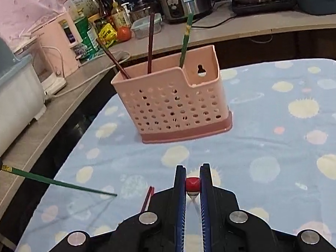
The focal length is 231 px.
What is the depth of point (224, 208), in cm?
8.0
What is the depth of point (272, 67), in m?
0.555
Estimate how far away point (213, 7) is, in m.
1.157
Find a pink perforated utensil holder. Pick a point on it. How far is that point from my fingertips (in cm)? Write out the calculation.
Where the fingertips would meet: pixel (195, 179), depth ≈ 12.9 cm
Pink perforated utensil holder: pixel (171, 104), depth ≈ 39.1 cm
Forward = object depth − fingertip depth = 39.1 − 12.9 = 26.2 cm
Right of the fingertips ≈ -3.8 cm
Down from the fingertips ≈ -5.6 cm
Distance = √(forward² + right² + down²) = √(26.2² + (-3.8)² + (-5.6)²) = 27.1 cm
